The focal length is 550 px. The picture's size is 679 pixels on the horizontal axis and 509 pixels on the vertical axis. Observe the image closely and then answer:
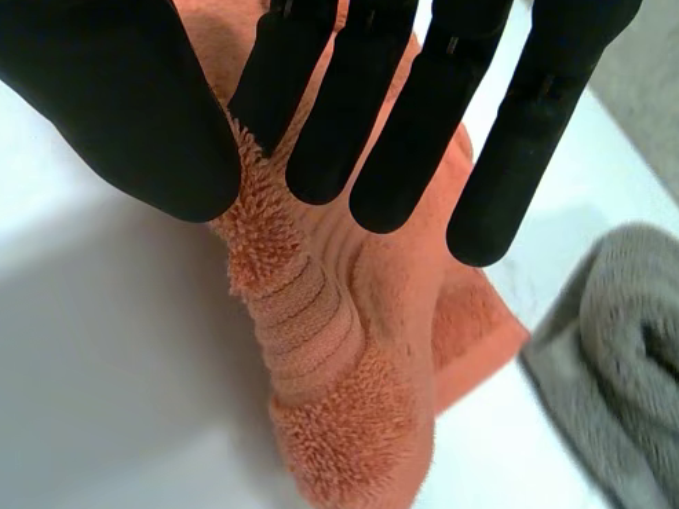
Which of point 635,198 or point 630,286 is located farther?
point 635,198

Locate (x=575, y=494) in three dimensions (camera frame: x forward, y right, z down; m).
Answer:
(0.281, 0.119, 0.122)

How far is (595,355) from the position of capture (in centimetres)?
29.0

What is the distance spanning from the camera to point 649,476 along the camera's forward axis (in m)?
0.28

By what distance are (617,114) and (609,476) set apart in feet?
1.55

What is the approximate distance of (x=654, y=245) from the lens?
0.37 m

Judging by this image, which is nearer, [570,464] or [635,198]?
[570,464]

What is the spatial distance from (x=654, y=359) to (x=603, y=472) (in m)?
0.06

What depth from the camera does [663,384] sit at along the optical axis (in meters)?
0.27

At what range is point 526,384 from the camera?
29.6 centimetres

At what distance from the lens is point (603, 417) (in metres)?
0.28

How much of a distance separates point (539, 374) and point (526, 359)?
0.033 feet

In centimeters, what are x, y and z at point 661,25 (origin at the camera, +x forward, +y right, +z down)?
(56.8, 33.1, -23.6)

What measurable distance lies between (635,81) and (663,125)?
0.06 metres

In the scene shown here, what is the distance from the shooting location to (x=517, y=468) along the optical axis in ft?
0.89

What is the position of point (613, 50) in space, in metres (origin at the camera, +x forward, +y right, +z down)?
(0.601, 0.299, -0.224)

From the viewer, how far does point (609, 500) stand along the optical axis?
0.29 m

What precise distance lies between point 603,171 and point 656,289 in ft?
0.98

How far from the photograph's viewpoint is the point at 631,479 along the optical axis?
27.7 centimetres

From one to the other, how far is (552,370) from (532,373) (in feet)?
0.04
